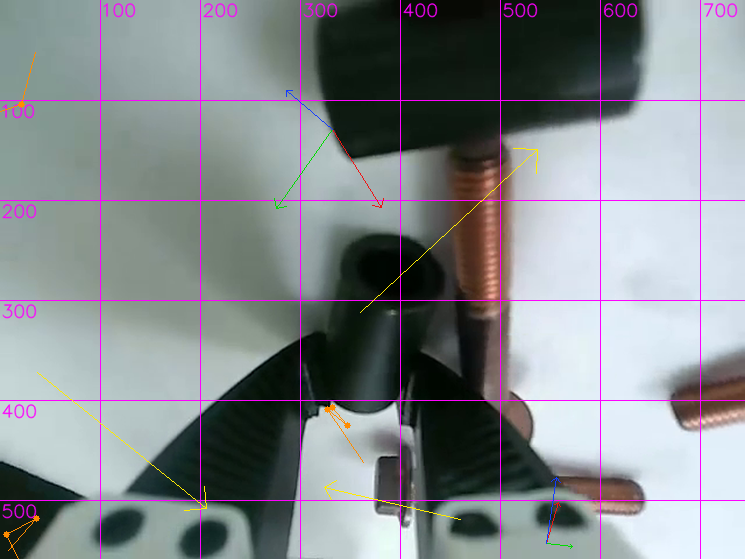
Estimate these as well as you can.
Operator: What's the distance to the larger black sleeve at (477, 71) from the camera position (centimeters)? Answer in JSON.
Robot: {"result_cm": 6.6}
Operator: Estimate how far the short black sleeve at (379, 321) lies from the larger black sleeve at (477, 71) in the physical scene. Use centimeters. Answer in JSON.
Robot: {"result_cm": 4.8}
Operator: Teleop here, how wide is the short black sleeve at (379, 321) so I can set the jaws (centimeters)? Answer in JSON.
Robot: {"result_cm": 1.9}
